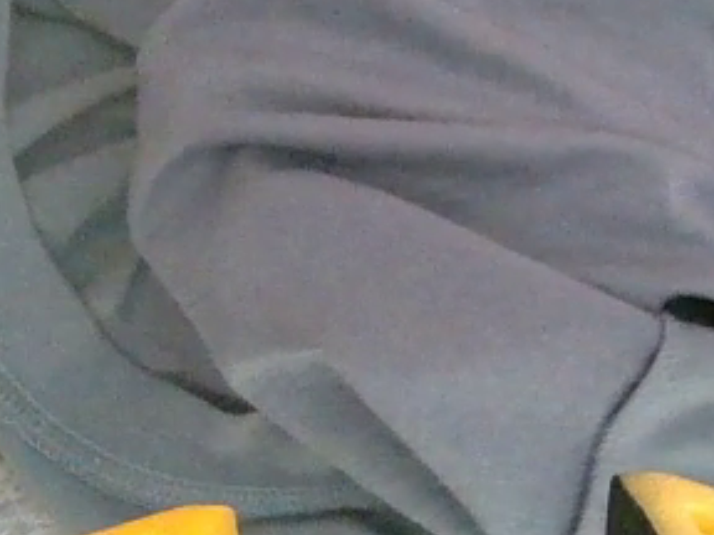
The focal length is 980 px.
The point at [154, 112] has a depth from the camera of 8.7 inches.
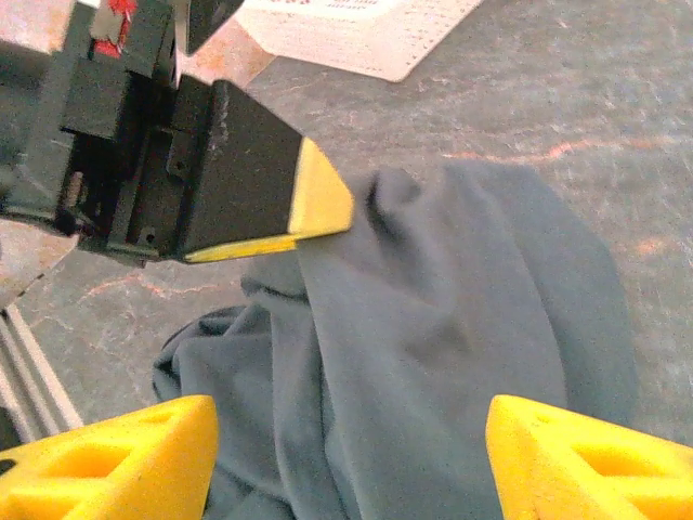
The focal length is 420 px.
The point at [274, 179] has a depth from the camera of 5.7 inches.
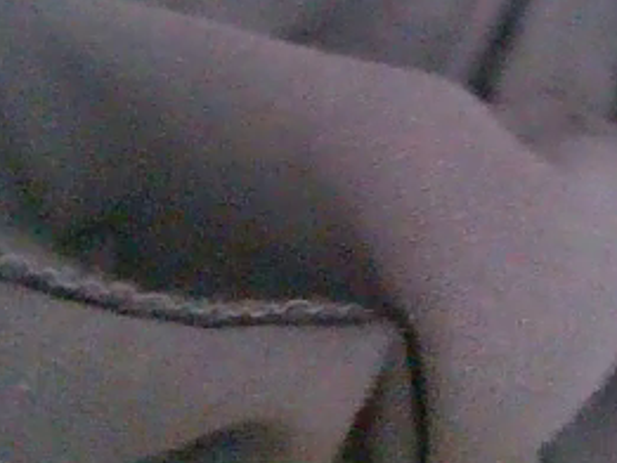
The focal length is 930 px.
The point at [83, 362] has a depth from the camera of 2.9 inches.
